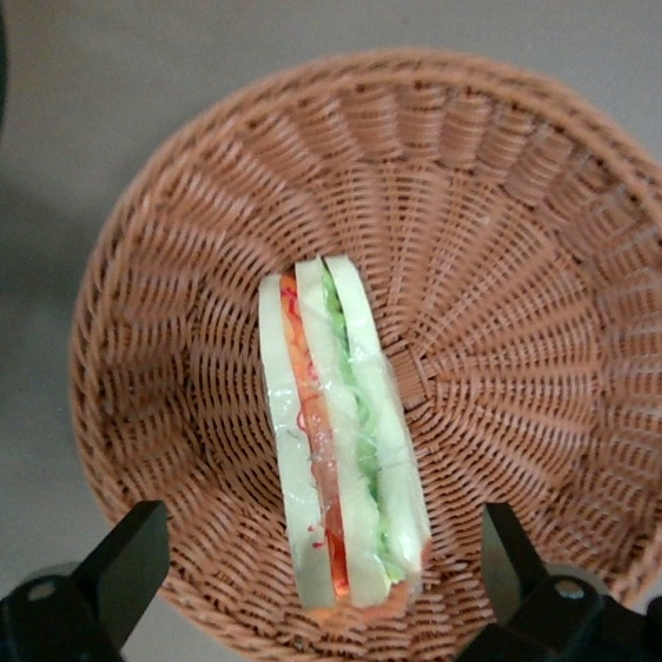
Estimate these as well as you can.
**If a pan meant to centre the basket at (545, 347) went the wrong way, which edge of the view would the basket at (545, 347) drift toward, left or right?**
right

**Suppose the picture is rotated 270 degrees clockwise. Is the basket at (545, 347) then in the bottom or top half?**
top

